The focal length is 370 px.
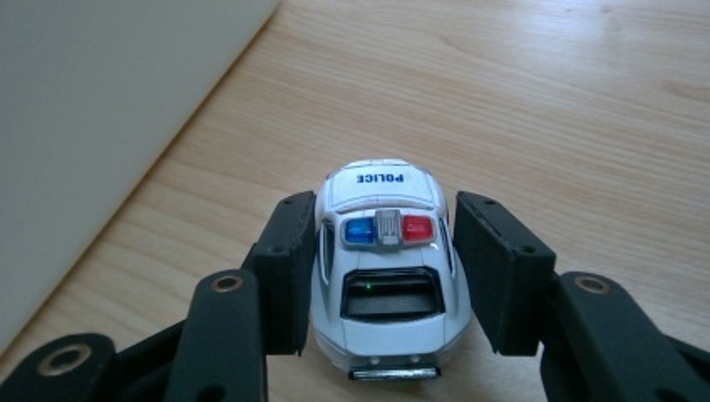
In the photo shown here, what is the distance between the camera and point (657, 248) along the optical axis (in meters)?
0.11

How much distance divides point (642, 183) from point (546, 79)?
0.181 feet

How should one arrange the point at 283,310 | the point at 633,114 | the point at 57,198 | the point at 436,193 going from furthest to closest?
the point at 633,114 > the point at 57,198 > the point at 436,193 > the point at 283,310

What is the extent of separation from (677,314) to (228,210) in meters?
0.15

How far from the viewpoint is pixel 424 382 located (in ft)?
0.34

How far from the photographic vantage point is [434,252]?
85 millimetres

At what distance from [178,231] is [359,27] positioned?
12.6 centimetres

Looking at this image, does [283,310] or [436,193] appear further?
[436,193]

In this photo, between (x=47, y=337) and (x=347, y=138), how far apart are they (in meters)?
0.12

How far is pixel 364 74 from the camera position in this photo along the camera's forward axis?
0.535 feet

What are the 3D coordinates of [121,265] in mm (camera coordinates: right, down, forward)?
(-84, 24, 131)

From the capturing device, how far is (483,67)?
15.8 centimetres

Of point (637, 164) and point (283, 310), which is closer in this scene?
point (283, 310)

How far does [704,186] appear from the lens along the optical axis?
4.81 inches

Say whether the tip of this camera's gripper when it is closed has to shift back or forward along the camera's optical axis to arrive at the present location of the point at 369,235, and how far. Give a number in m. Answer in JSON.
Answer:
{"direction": "back", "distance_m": 0.027}

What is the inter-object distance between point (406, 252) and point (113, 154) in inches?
4.31

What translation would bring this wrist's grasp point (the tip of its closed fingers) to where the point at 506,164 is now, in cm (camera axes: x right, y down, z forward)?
(4.7, -2.0, 2.2)

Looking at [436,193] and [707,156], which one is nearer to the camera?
[436,193]

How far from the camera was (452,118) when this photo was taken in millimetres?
147

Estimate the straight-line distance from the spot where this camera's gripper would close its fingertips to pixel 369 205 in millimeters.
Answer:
26

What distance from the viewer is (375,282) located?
3.27 inches

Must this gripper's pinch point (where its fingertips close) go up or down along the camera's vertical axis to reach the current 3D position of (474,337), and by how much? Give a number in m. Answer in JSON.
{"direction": "down", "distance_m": 0.034}

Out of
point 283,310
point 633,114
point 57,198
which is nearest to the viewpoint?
point 283,310

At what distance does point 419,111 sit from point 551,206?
0.06 metres

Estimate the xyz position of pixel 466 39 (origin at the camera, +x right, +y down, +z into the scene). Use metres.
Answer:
(0.052, -0.074, 0.167)

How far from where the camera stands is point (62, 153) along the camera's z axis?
4.34 inches

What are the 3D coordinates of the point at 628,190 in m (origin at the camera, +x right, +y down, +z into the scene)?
(0.095, -0.004, 0.125)
